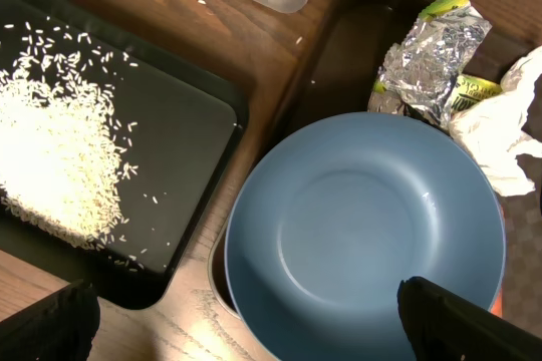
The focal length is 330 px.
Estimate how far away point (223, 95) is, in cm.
26.9
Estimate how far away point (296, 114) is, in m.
0.27
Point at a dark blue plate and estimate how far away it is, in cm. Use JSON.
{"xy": [367, 211], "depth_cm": 27.7}
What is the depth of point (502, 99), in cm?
24.4
